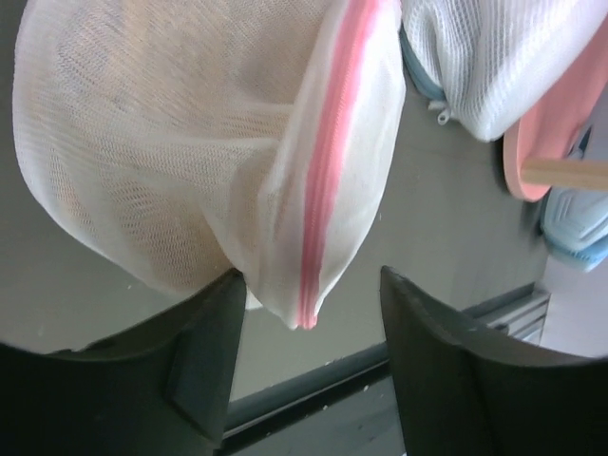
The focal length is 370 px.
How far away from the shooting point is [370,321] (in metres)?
0.334

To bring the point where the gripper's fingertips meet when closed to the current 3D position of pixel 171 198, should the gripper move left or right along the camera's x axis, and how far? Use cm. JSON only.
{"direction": "left", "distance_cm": 4.7}

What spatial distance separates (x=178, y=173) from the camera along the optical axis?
0.125m

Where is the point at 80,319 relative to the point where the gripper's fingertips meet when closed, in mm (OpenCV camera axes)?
(-110, 24, 25)

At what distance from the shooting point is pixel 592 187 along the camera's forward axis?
1.219 feet

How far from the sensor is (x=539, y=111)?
409 millimetres

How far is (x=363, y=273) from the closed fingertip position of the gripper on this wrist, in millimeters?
168

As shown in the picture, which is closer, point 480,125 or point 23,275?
point 23,275

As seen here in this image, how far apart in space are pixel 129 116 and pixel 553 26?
0.262 m

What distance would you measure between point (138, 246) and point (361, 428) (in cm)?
31.5

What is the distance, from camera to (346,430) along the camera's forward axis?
33.9 centimetres

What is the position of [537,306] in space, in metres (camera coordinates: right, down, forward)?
(0.413, 0.140, 0.664)

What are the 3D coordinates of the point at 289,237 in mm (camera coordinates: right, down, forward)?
(-6, 3, 115)

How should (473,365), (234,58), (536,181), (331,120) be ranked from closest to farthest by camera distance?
(473,365), (331,120), (234,58), (536,181)

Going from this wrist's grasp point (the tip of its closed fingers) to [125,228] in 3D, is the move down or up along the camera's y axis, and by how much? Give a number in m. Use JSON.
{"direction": "up", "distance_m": 0.019}

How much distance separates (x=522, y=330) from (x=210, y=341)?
68.2cm

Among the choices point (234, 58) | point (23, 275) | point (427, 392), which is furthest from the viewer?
point (23, 275)

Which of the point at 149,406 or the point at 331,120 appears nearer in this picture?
the point at 149,406

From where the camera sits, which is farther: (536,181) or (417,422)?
(536,181)

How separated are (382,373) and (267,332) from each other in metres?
0.168

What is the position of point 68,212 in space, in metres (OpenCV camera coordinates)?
(-0.081, -0.005, 0.123)

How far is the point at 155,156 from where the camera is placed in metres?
0.125

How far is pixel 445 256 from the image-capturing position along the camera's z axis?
0.398 metres

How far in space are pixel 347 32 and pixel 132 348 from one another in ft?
0.326

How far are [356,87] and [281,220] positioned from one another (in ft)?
0.149

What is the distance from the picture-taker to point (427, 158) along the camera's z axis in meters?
0.335

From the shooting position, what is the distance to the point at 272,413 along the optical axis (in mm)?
283
